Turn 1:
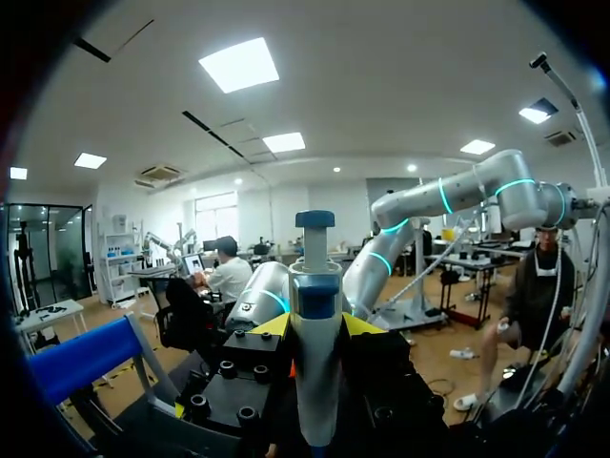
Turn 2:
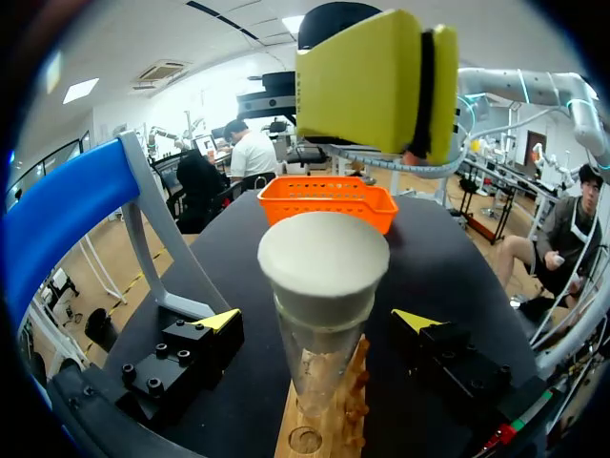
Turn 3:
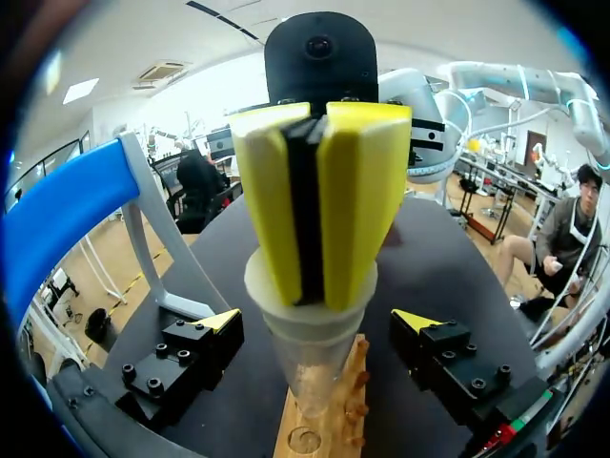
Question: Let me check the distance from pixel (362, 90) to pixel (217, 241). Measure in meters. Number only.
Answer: 0.44

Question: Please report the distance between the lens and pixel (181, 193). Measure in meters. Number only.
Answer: 1.12

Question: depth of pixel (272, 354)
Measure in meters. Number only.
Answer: 0.22

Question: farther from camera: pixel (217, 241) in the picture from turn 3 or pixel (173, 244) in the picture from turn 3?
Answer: pixel (217, 241) in the picture from turn 3

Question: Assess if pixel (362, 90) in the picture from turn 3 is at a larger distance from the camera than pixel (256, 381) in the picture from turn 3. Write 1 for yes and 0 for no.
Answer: 0

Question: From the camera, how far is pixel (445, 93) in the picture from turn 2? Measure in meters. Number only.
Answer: 0.06

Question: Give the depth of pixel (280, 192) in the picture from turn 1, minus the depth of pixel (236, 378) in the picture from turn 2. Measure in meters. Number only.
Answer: 5.15

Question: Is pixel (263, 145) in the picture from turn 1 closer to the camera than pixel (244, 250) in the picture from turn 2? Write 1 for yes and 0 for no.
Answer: 0

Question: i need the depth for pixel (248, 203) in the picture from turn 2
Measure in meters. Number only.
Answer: 0.60

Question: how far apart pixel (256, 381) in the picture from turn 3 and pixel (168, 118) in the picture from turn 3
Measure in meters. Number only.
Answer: 4.90

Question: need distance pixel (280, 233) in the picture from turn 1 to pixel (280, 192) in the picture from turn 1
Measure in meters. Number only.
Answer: 1.09

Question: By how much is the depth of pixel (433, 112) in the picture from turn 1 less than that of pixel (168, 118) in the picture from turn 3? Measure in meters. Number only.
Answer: 0.92

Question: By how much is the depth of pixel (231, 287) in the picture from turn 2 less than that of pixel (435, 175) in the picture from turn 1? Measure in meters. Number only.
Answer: 4.44

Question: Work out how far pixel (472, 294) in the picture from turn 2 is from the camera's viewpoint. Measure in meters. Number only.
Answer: 0.27

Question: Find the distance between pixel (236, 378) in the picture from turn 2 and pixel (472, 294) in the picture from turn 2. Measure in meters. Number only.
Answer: 0.39

